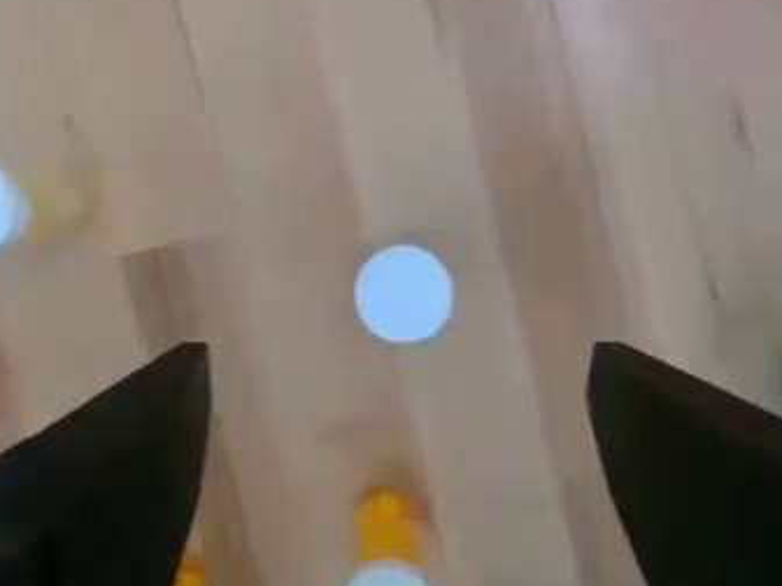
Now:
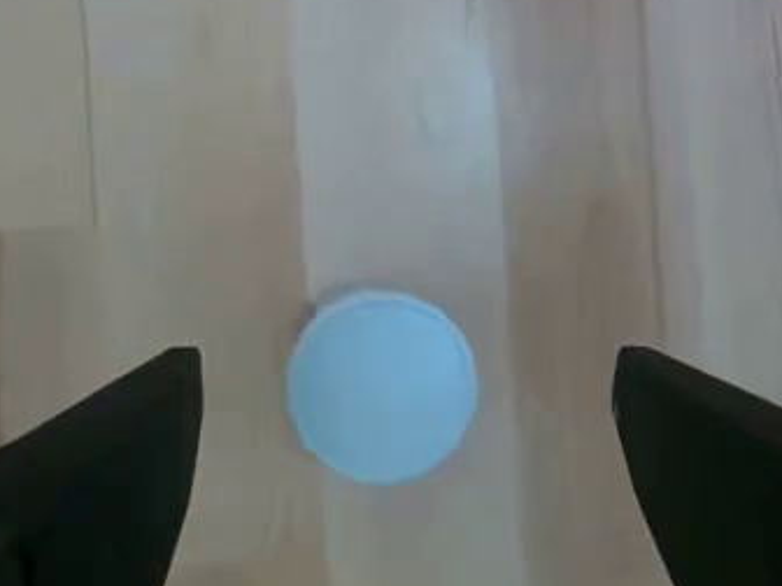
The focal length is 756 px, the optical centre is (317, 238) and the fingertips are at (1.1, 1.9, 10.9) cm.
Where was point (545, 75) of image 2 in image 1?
[499, 83]
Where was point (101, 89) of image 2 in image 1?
[223, 146]
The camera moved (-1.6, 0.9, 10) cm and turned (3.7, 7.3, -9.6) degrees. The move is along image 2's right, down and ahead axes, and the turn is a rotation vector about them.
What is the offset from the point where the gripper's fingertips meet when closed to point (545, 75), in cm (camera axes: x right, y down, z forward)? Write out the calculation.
In image 1: (499, 83)
Lens distortion: small
Corrected for the turn = (499, 83) rotated by (-3.7, -7.3, 9.6) degrees = (417, 160)
Disparity in x = 417 − 545 = -128 px
Pixels from centre = 417 − 317 = 100 px
Depth = (focal length × move right − pixels from centre × move ahead) / disparity = (756 × (-1.6) − 100 × 10) / (-128) = (-1209.6 − 1000) / (-128) = -2209.6 / (-128) = 17.3 cm
Right of the camera = (x − centre x) × depth / focal length = (545 − 317) × 17.3 / 756 = 5.2 cm
Down from the camera = (y − centre y) × depth / focal length = (75 − 238) × 17.3 / 756 = -3.7 cm
Offset = (right, down, depth) − fingertips = (5.2, -3.7, 17.3) − (1.1, 1.9, 10.9) = (4.1, -5.6, 6.4) cm
Between the fingers? no
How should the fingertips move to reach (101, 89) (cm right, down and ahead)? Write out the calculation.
In image 1: (223, 146)
Lens distortion: small
Corrected for the turn = (223, 146) rotated by (-3.7, -7.3, 9.6) degrees = (137, 171)
Disparity in y = 171 − 89 = 82 px
Pixels from centre = 171 − 238 = -67 px
Depth = (focal length × move down − pixels from centre × move ahead) / disparity = (756 × 0.9 − (-67) × 10) / 82 = (680.4 − (-670)) / 82 = 1350.4 / 82 = 16.5 cm
Right of the camera = (x − centre x) × depth / focal length = (101 − 317) × 16.5 / 756 = -4.7 cm
Down from the camera = (y − centre y) × depth / focal length = (89 − 238) × 16.5 / 756 = -3.3 cm
Offset = (right, down, depth) − fingertips = (-4.7, -3.3, 16.5) − (1.1, 1.9, 10.9) = (-5.8, -5.2, 5.6) cm
Between the fingers? no
